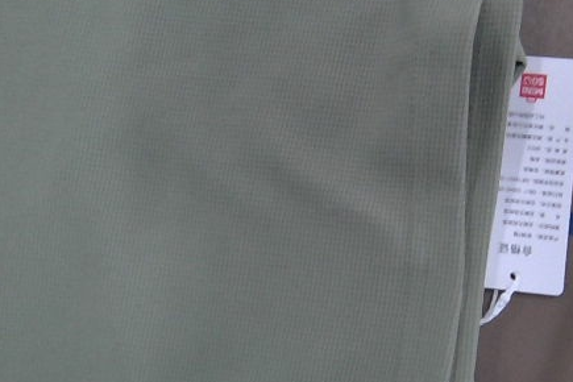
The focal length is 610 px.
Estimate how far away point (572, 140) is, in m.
0.256
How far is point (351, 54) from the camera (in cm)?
25.9
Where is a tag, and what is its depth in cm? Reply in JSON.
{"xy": [527, 248], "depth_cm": 25.7}
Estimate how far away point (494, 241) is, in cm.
25.9
